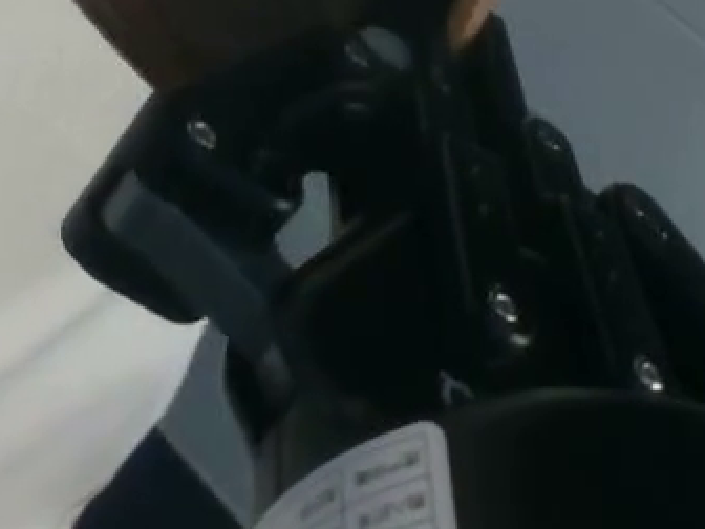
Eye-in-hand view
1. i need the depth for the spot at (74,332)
24 inches
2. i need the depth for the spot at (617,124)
48 inches
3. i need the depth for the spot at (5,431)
25 inches
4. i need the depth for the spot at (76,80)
18 inches
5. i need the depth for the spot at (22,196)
19 inches
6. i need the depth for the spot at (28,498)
28 inches
